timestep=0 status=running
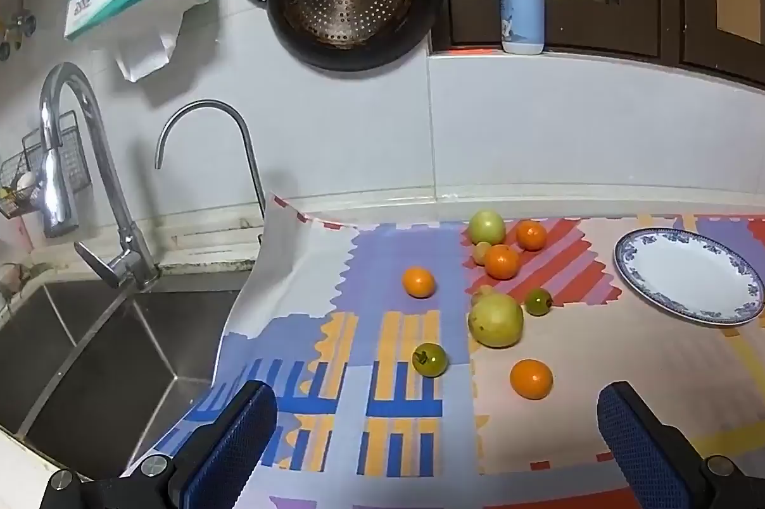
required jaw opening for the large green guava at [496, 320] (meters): 0.049
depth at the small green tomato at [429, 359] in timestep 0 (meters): 0.316
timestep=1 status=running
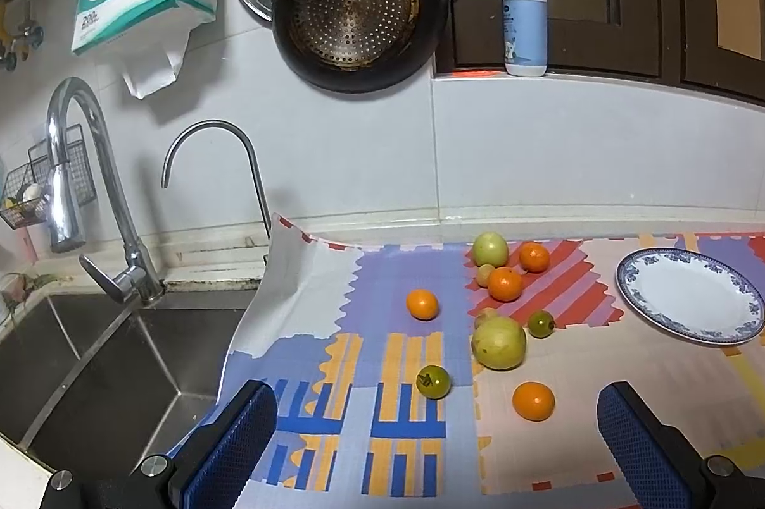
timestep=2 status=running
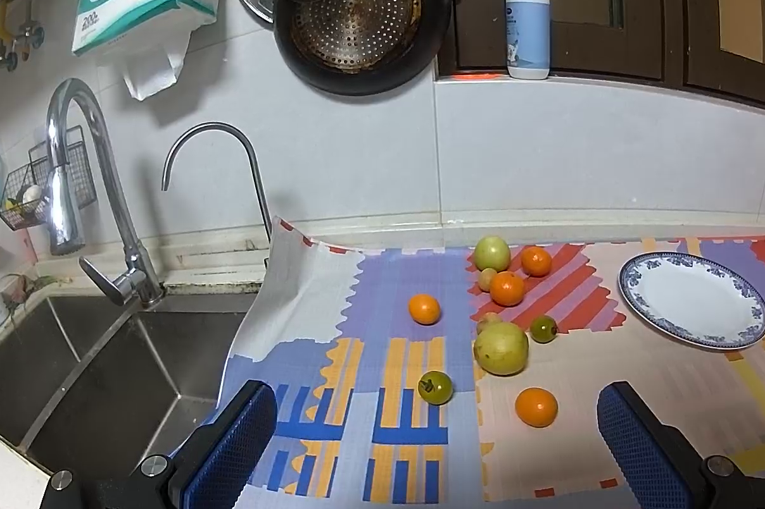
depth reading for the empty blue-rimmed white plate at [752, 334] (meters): 0.335
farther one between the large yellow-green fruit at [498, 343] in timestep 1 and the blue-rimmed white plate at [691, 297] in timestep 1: blue-rimmed white plate
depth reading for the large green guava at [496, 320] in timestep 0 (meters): 0.331
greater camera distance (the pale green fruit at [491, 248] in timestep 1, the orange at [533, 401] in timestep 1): pale green fruit
